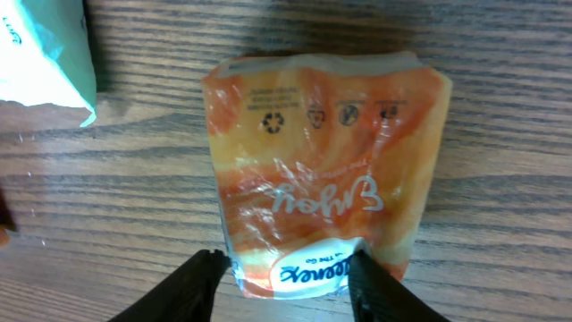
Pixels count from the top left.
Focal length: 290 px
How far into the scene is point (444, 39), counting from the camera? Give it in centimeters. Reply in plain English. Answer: The estimated depth of point (444, 39) from the camera is 7.5 cm.
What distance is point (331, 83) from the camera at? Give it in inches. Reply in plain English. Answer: From the viewpoint of this photo, point (331, 83) is 2.6 in away.
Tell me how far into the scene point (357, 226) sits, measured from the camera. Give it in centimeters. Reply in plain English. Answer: Point (357, 226) has a depth from the camera of 7.9 cm.
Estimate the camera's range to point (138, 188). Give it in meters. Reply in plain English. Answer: The estimated depth of point (138, 188) from the camera is 0.121 m.
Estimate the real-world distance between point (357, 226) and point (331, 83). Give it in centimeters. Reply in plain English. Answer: The distance of point (357, 226) from point (331, 83) is about 3.9 cm.
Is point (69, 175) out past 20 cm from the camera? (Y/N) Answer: N.
